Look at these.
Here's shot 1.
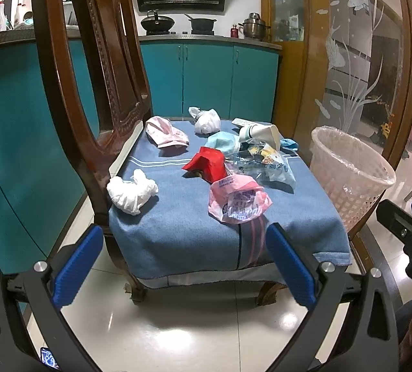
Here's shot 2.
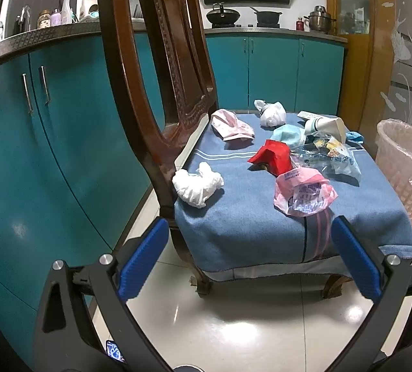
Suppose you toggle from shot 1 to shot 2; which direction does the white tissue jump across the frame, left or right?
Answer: right
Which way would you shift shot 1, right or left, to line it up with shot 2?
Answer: right
